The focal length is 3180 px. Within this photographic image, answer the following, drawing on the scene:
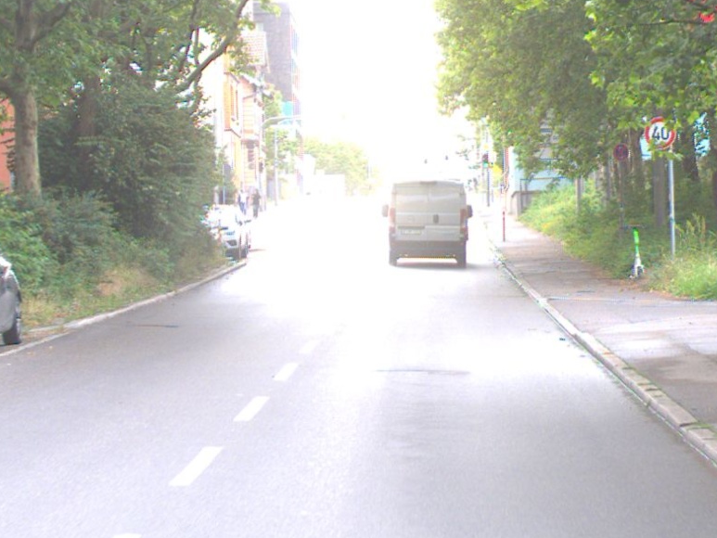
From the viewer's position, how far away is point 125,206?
51355 millimetres

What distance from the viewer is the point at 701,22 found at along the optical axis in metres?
34.5

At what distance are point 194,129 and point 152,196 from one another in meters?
1.71

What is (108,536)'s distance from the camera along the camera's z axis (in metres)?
15.4

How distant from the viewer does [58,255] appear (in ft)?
148

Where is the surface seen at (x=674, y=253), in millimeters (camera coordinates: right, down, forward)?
(6439, -306, 64485)

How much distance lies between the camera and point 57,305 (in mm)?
43440

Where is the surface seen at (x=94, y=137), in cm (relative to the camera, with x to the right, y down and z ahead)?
(-514, -254, 6198)

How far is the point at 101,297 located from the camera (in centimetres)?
4731

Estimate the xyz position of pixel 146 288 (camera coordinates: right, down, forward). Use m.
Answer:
(-3.47, 0.30, 52.10)

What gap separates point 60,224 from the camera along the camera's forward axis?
149 ft

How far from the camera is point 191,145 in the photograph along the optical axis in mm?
61269

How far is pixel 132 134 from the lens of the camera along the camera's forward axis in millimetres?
61092
